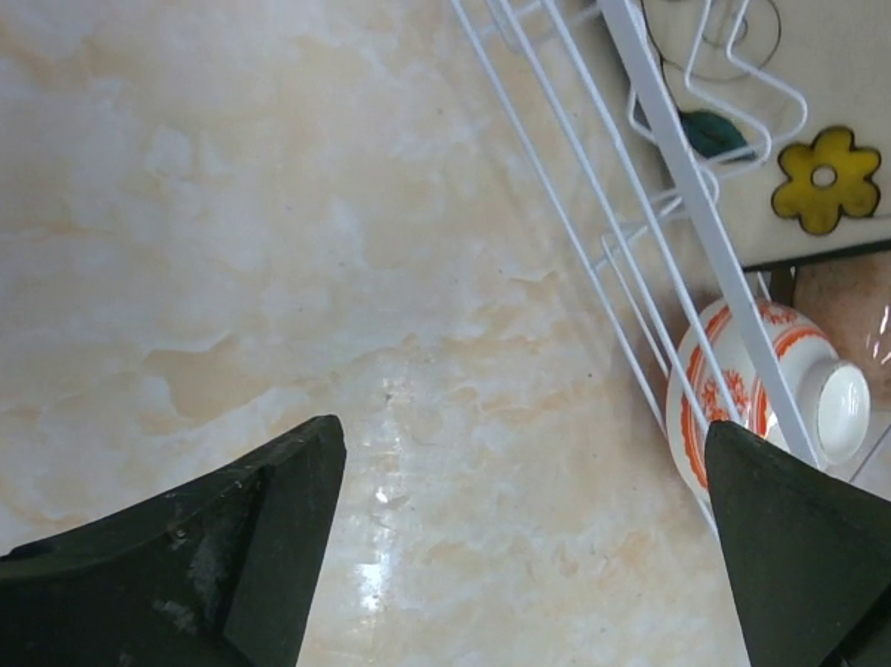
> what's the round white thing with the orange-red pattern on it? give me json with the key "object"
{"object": "bowl"}
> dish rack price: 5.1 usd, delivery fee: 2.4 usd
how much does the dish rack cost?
5.1 usd
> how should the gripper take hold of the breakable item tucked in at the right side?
gently, by its rim or foot
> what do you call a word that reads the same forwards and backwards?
it's called a palindrome, like "level".
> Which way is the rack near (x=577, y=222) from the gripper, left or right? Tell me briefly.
Right.
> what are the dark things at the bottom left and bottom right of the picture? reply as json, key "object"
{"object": "gripper fingers"}
